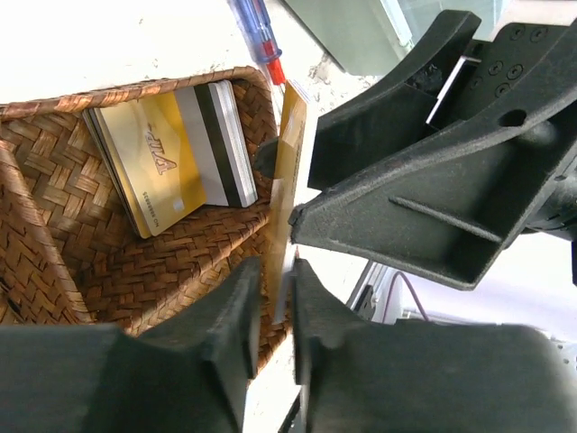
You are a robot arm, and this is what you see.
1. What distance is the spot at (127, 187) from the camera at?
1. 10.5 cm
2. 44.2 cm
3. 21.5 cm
3.
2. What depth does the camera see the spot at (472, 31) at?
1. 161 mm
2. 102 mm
1.
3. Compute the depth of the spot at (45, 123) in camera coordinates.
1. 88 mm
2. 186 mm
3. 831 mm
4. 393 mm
2.
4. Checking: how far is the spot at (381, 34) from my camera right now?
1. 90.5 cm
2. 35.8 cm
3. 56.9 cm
2.
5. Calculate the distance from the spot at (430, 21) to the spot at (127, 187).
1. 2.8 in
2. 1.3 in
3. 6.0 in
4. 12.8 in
4.
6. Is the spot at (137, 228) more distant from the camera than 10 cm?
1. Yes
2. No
1.
